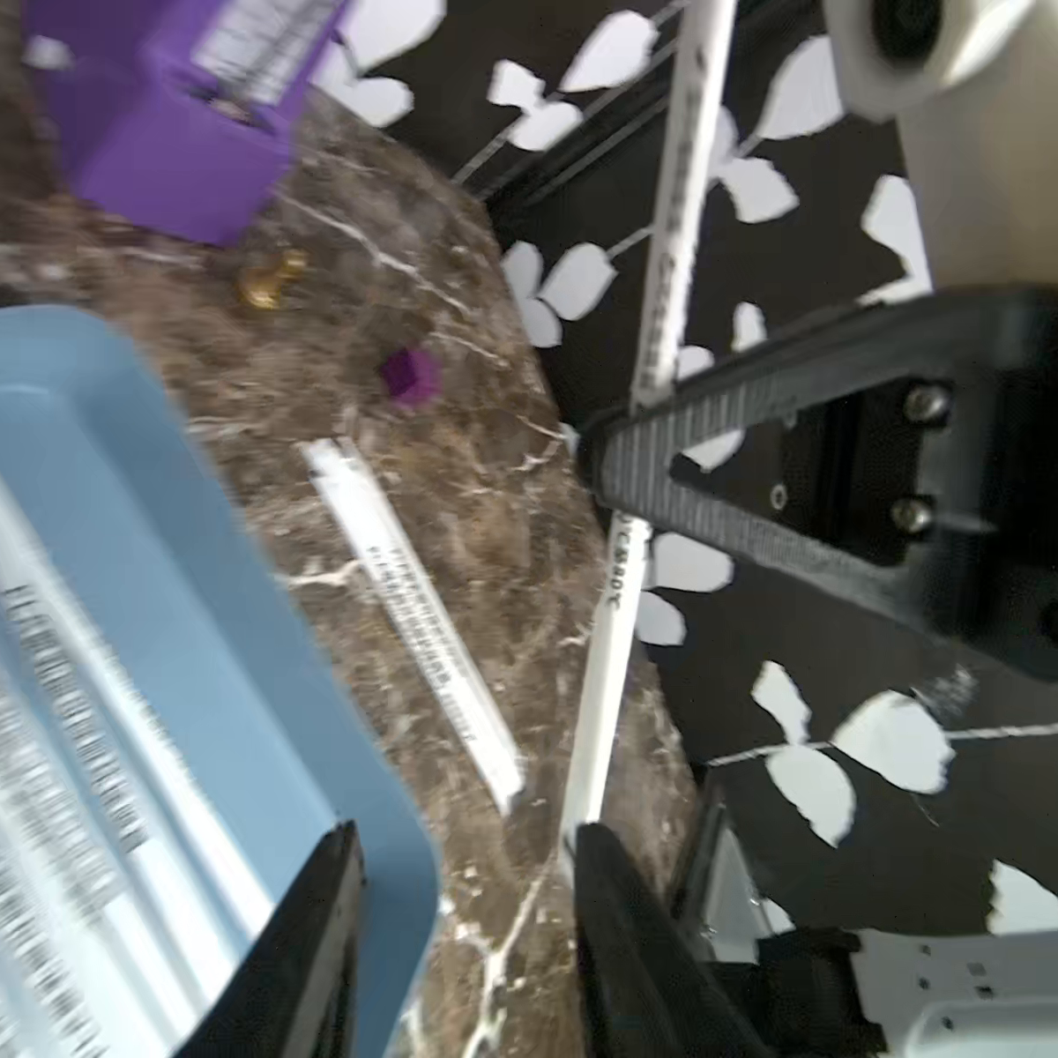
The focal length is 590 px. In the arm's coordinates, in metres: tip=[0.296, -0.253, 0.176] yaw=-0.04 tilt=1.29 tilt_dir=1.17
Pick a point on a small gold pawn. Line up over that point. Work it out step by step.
Small gold pawn: at (263, 280)
Spot straight below the gripper: (42, 912)
Gap right in the image ≈ 0.000 m
Gap up in the image ≈ 0.285 m
Image right, in the arm's axes = (cos(yaw), sin(yaw)) = (cos(-0.04), sin(-0.04)) = (0.999, -0.040)
Image up, in the arm's axes = (-sin(yaw), cos(yaw)) = (0.040, 0.999)
Move = gap right × image right + gap up × image up = 0.000 × (0.999, -0.040) + 0.285 × (0.040, 0.999) = (0.011, 0.285) m
Target = tip + move = (0.296, -0.253) + (0.011, 0.285) = (0.307, 0.032) m
Distance to move = √(0.011² + 0.285²) = 0.285 m
Lined up already (within 0.02 m)? 0.285 ≥ 0.02, so no
